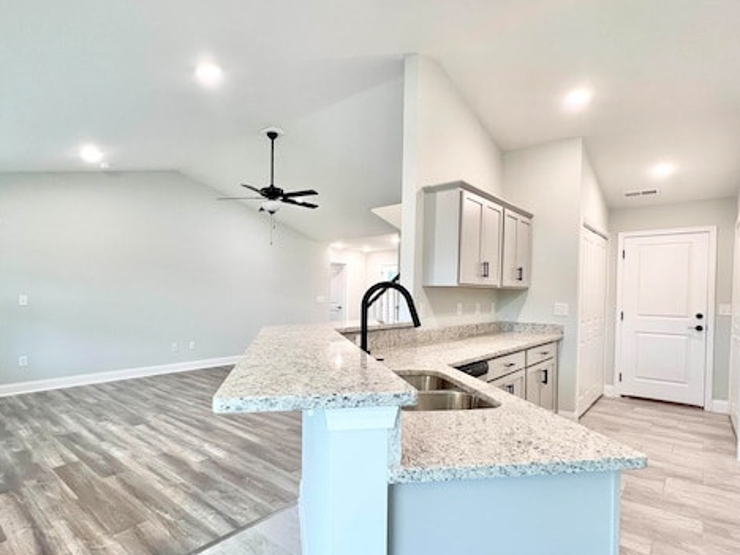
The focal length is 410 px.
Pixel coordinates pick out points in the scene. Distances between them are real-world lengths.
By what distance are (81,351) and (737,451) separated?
7.25 meters

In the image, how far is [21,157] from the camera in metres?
4.34

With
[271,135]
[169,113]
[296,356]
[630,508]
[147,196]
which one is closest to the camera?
[296,356]

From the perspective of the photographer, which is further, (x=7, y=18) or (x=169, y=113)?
(x=169, y=113)

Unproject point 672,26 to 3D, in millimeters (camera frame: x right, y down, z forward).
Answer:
(1866, -1548, 2772)

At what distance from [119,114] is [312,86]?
1782mm

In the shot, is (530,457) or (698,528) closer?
(530,457)

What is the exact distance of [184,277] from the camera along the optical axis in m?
6.61

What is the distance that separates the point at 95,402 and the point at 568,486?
519cm

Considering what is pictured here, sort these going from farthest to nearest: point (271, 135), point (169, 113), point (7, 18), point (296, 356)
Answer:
point (271, 135)
point (169, 113)
point (7, 18)
point (296, 356)

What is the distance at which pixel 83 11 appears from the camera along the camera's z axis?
7.12ft

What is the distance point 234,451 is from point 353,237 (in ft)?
19.0

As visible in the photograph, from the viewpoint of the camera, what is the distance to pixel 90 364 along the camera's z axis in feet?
17.9

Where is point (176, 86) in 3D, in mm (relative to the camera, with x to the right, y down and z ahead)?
(-1576, -1528, 3308)

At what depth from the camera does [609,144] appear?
4.34 metres

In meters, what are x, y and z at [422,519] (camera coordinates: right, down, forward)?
(0.13, 0.60, 0.98)

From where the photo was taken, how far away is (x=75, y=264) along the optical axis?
17.8 ft

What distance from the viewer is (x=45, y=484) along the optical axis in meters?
2.58

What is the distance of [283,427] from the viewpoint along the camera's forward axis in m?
3.80

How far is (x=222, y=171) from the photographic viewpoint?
6199 millimetres

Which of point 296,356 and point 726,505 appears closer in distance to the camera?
point 296,356

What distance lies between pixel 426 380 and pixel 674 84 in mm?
3067

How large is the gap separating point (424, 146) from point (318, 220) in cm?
466
